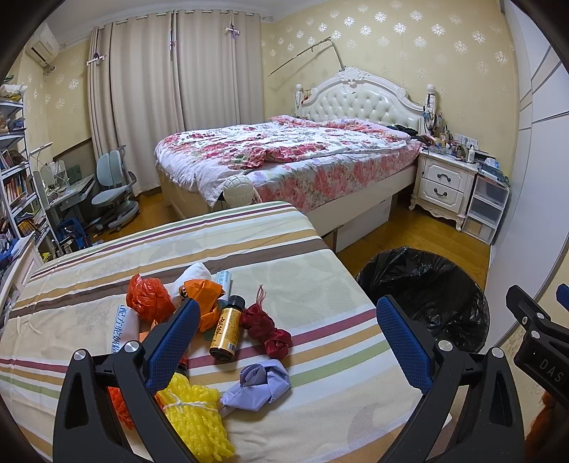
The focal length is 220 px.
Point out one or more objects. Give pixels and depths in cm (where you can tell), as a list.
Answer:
- desk chair (110,189): 182.4 cm
- floral bed (285,157): 81.1 cm
- gold bottle (227,329): 18.8 cm
- yellow foam net (197,413)
- bin (427,296): 39.6 cm
- lilac wad (261,386): 14.6 cm

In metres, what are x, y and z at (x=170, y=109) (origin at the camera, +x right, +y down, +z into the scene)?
(-1.478, -1.633, 2.095)

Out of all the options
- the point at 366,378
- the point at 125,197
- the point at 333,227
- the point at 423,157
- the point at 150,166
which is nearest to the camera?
the point at 366,378

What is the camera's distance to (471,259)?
115.0 cm

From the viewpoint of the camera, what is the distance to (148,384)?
0.161 feet

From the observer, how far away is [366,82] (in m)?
1.813

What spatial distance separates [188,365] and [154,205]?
252.7 cm

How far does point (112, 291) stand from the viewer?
10.01 inches

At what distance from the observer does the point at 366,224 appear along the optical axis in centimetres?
139.8

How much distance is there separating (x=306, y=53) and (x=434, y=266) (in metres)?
3.191

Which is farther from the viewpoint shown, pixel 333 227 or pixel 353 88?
pixel 353 88

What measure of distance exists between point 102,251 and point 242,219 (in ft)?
1.076

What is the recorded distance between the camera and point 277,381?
0.152 meters

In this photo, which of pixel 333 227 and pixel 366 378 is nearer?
pixel 366 378

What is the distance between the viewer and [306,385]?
16.0cm

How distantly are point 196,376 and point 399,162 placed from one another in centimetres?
158.9

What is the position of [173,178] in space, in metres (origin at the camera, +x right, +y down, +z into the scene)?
(-0.608, -0.322, 1.017)

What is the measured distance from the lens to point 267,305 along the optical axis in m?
0.241
